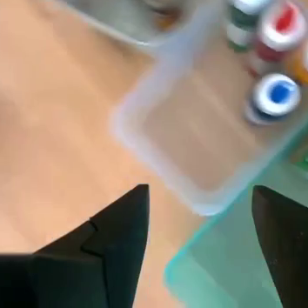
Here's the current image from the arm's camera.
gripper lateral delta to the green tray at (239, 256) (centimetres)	right 5.5
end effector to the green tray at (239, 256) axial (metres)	0.145
